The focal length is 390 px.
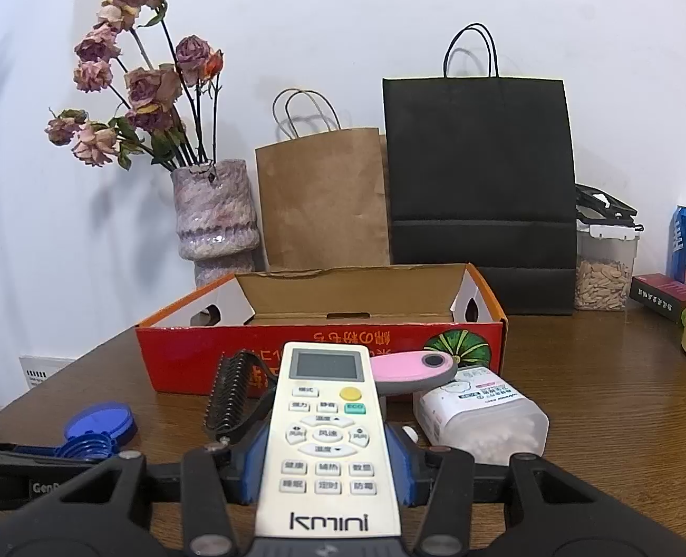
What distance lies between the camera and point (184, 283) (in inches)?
29.12

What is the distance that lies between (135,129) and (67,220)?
1.262 feet

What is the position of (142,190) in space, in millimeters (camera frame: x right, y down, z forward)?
(-403, -192, 713)

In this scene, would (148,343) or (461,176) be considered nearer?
(148,343)

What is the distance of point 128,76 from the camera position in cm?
43.0

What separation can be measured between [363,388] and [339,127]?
53.0 cm

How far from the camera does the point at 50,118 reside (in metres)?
0.723

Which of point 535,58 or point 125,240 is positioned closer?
point 535,58

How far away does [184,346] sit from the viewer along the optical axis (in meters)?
0.325

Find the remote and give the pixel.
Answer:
[328,431]

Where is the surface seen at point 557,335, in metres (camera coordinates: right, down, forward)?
(0.254, 0.059, 0.411)

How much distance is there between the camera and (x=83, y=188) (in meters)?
0.746

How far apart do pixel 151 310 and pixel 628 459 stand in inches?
33.19

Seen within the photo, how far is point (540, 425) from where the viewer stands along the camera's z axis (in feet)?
0.657

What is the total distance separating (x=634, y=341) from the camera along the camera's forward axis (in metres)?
0.372

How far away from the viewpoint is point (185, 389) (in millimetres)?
341

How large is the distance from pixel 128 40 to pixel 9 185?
0.572 metres

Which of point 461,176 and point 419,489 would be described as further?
point 461,176
